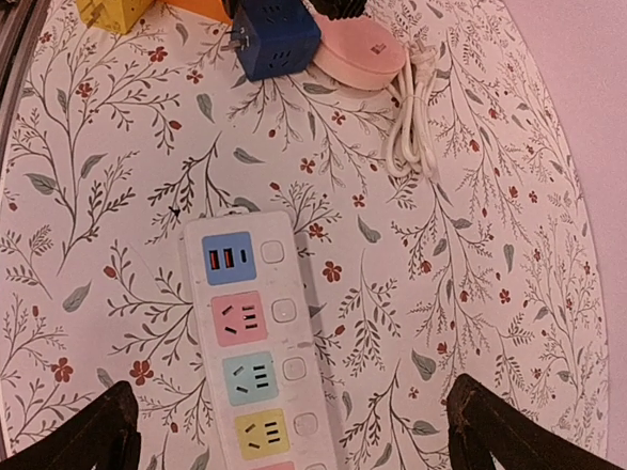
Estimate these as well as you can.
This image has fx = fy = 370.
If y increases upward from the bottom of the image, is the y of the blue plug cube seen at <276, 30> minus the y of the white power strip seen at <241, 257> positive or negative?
positive
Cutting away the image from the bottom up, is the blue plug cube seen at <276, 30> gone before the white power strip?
no
